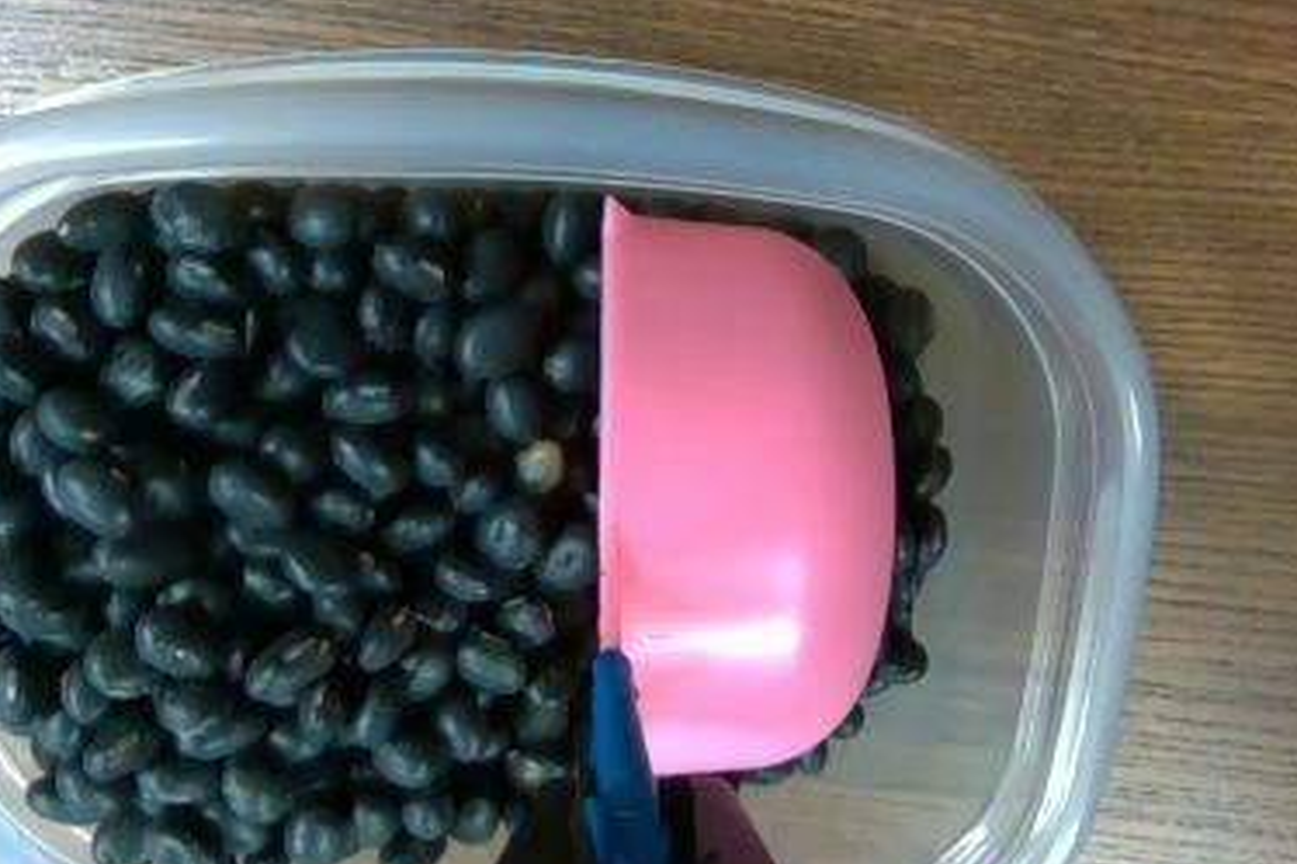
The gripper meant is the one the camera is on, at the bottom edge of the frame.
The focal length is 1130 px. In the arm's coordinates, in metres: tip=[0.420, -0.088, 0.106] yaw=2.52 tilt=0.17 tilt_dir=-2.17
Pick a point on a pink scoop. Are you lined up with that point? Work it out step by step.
Pink scoop: pixel (747, 480)
Where the gripper would land: (641, 677)
Error right in the image: about 0.011 m
Error up in the image: about 0.020 m
Image right, in the arm's axes = (cos(yaw), sin(yaw)) = (cos(2.52), sin(2.52)) = (-0.813, 0.582)
Image up, in the arm's axes = (-sin(yaw), cos(yaw)) = (-0.582, -0.813)
Move = error right * image right + error up * image up = 0.011 * (-0.813, 0.582) + 0.020 * (-0.582, -0.813) = (-0.021, -0.010) m
New position = tip + move = (0.420, -0.088) + (-0.021, -0.010) = (0.399, -0.098) m
Distance to move = sqrt((-0.021)^2 + (-0.010)^2) = 0.023 m
Lined up (within 0.02 m)? 0.023 >= 0.02, so no
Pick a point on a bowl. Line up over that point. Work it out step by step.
Bowl: pixel (917, 803)
Where the gripper would land: (641, 677)
Error right in the image: about 0.054 m
Error up in the image: about -0.072 m
Image right, in the arm's axes = (cos(yaw), sin(yaw)) = (cos(2.52), sin(2.52)) = (-0.813, 0.582)
Image up, in the arm's axes = (-sin(yaw), cos(yaw)) = (-0.582, -0.813)
Move = error right * image right + error up * image up = 0.054 * (-0.813, 0.582) + (-0.072) * (-0.582, -0.813) = (-0.002, 0.090) m
New position = tip + move = (0.420, -0.088) + (-0.002, 0.090) = (0.418, 0.002) m
Distance to move = sqrt((-0.002)^2 + 0.090^2) = 0.090 m
Lined up before the move (within 0.02 m)? 0.090 >= 0.02, so no
